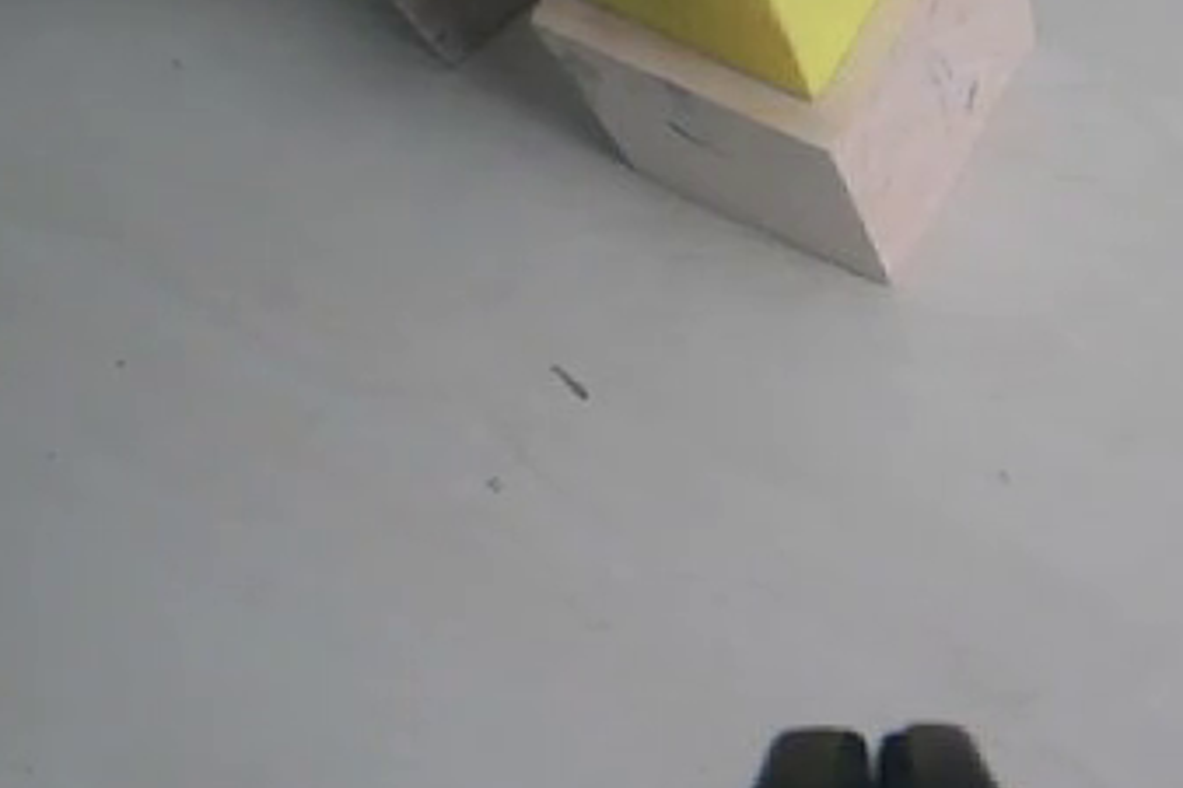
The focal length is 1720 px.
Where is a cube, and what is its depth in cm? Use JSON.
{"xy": [845, 173], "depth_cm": 37.6}
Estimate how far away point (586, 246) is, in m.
0.458
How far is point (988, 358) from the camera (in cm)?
42.3
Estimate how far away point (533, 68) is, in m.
0.479
